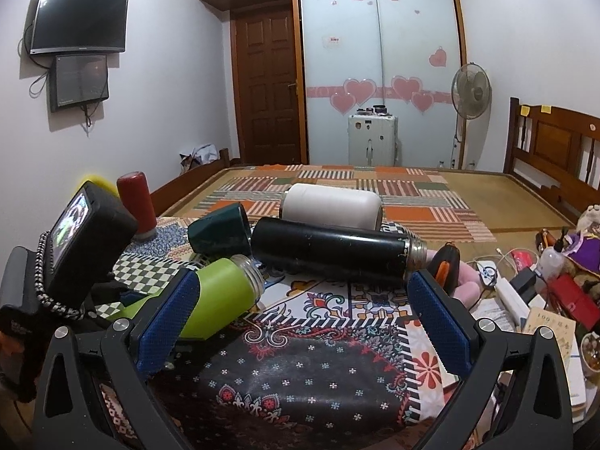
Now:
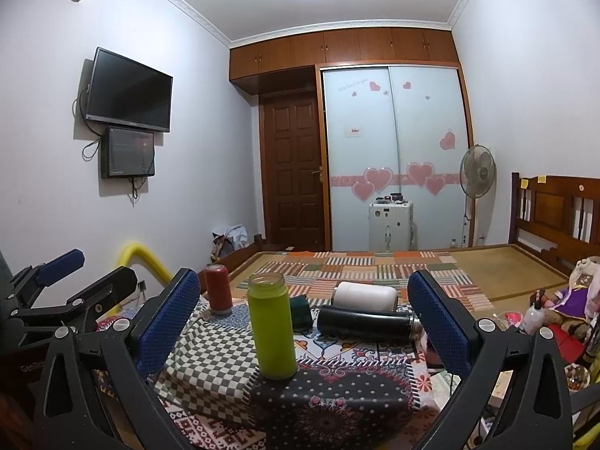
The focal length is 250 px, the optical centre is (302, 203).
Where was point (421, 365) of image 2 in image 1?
[423, 333]
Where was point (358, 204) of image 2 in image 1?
[337, 116]
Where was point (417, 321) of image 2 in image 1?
[416, 253]
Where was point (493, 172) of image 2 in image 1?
[488, 95]
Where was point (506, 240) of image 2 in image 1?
[500, 169]
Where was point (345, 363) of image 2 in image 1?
[292, 320]
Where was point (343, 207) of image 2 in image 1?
[320, 120]
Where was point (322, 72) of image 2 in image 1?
out of view
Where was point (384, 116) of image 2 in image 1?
[368, 26]
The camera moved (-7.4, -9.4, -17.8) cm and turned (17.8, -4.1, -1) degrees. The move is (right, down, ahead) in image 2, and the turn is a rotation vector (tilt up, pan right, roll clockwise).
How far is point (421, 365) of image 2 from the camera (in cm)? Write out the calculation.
Same point in image 1: (423, 333)
Lens distortion: too large to triangulate
Estimated depth ≈ 32.3 cm
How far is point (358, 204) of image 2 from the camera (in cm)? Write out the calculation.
Same point in image 1: (337, 116)
Lens distortion: small
With the camera's turn undone = (337, 116) rotated by (-17.8, 4.1, 1) degrees = (354, 197)
Shift in y = 197 - 204 = -7 px, too small to triangulate
Estimated depth ≈ 241.0 cm
